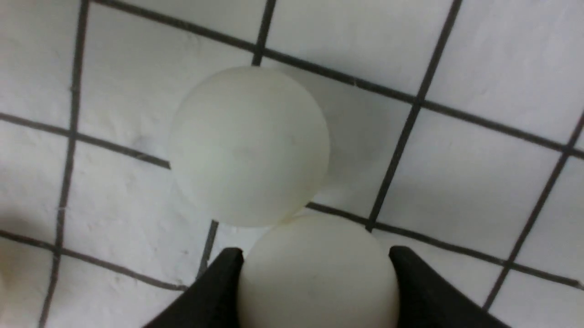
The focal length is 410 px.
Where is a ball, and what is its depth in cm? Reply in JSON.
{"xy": [319, 280], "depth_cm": 8.7}
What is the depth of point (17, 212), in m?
0.13
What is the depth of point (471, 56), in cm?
11.6
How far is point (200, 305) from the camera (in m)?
0.08
